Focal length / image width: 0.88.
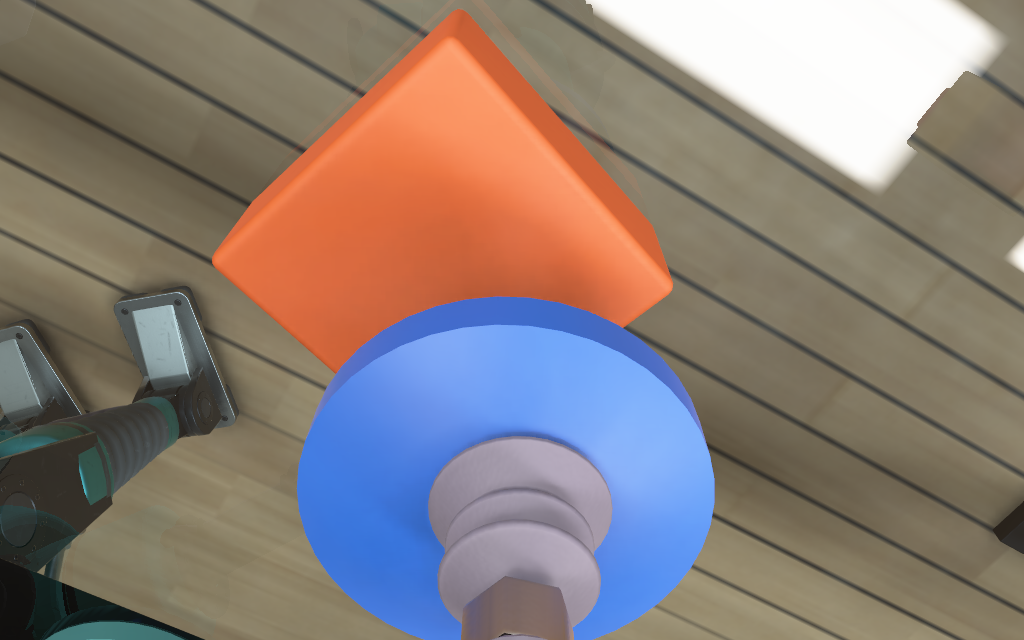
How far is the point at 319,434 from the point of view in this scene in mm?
123

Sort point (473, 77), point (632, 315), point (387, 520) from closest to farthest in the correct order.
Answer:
point (387, 520) → point (473, 77) → point (632, 315)

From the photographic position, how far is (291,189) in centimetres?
15.3

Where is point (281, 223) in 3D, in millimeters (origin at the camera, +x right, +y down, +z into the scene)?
(-40, -17, 156)

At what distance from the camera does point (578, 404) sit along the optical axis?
117 mm

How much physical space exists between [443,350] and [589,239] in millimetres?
50

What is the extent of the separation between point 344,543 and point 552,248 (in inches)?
2.42

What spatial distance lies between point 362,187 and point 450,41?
29mm

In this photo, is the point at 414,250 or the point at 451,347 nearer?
the point at 451,347

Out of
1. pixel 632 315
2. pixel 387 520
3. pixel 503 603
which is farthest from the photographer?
pixel 632 315

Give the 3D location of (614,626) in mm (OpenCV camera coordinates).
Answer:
(16, 48, 140)

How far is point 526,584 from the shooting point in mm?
103

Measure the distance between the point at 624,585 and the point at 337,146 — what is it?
84 mm

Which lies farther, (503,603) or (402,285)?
(402,285)

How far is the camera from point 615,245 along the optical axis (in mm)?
158

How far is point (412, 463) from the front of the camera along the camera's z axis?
4.71 inches

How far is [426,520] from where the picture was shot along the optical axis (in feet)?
0.40

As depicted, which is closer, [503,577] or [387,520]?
[503,577]

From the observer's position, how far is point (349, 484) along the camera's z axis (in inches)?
4.88

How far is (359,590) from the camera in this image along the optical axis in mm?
136

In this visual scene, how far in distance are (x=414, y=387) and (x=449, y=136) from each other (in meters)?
0.05

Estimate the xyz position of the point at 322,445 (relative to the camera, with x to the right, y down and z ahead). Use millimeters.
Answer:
(-26, 17, 124)

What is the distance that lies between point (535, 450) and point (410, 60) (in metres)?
0.08
